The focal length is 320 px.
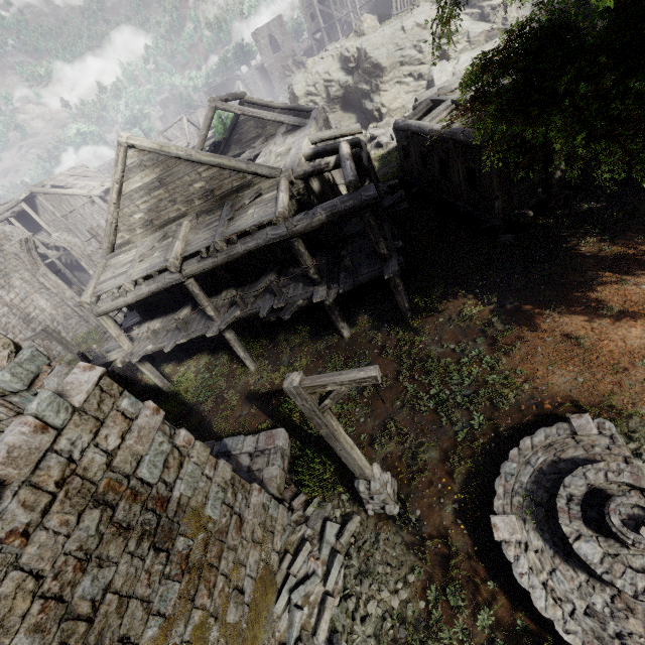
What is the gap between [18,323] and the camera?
2353 cm

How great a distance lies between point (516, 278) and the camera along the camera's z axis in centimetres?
1048

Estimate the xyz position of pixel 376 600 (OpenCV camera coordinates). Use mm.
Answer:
(1111, 5721, 6645)

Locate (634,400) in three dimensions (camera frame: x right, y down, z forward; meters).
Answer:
(6.74, 1.69, 6.97)

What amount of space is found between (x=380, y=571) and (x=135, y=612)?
4.80 meters

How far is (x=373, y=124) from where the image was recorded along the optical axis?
88.4ft

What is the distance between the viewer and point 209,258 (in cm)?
1092

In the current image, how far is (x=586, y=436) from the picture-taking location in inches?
263

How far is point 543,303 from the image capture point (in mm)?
9570

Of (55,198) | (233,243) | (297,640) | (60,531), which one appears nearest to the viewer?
(60,531)

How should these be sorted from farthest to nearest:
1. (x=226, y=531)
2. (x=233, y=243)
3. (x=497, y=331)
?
1. (x=233, y=243)
2. (x=497, y=331)
3. (x=226, y=531)

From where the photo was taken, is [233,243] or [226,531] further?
[233,243]

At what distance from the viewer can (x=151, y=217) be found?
1260cm

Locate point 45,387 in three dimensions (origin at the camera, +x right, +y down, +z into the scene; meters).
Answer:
(-3.94, 0.93, 4.60)

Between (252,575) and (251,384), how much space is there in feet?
23.9

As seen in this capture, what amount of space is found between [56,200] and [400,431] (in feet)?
130

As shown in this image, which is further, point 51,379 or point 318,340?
point 318,340

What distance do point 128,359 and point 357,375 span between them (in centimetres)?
1212

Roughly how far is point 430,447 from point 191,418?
32.3 ft

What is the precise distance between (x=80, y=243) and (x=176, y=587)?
2586 cm

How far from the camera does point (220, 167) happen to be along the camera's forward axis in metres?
11.2

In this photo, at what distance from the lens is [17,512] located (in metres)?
3.55

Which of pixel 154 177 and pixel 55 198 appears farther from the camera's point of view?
pixel 55 198
